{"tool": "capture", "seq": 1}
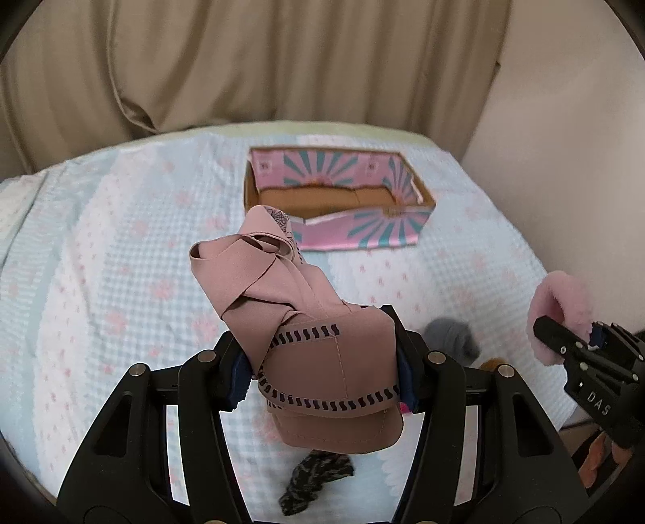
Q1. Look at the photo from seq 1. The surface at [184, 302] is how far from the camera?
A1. 331 millimeters

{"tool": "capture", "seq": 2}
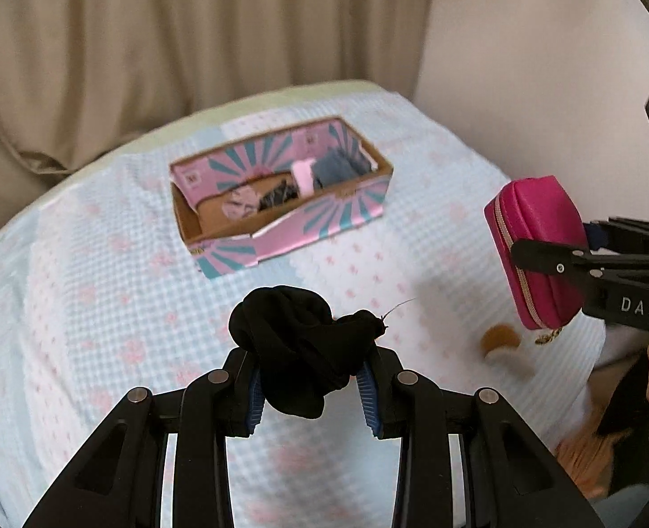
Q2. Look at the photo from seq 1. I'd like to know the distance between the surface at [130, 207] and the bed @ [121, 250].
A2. 123 millimeters

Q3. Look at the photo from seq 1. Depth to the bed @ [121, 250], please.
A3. 362 millimeters

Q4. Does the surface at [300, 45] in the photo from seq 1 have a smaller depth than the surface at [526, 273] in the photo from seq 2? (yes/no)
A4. no

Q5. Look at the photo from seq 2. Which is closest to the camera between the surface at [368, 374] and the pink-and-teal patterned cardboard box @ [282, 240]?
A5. the surface at [368, 374]

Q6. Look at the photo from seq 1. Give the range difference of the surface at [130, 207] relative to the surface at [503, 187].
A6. -301 millimeters

